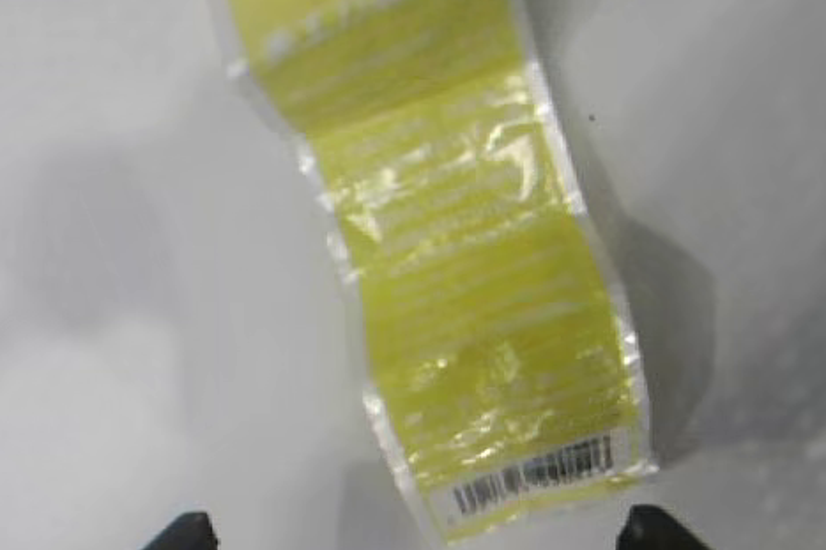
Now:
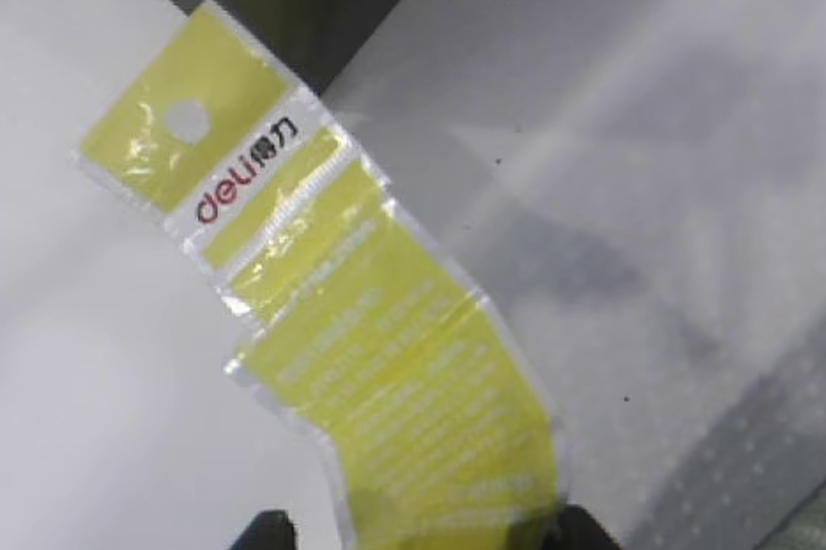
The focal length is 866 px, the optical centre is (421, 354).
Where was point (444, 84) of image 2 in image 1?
out of view
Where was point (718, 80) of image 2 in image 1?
out of view
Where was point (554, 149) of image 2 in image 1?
out of view
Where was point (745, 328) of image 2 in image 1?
out of view
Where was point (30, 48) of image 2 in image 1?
out of view
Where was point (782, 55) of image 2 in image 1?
out of view
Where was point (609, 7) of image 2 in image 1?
out of view
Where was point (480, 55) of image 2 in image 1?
out of view
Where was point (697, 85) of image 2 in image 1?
out of view
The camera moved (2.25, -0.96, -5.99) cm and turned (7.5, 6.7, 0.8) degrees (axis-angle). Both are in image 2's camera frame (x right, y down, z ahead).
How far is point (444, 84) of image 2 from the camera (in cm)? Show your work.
Same point in image 1: out of view, so can't triangulate
Depth ≈ 19.6 cm
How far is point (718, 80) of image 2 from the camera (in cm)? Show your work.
Same point in image 1: out of view, so can't triangulate
Depth ≈ 20.5 cm
